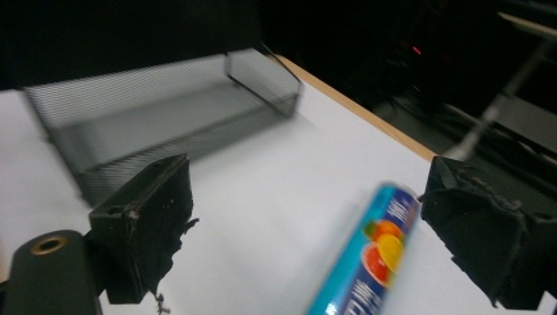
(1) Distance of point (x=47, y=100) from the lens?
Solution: 39.9 cm.
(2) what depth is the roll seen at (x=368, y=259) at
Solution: 24.1 cm.
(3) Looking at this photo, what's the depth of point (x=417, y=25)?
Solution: 176.9 cm.
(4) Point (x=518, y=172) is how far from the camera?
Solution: 179.8 cm.
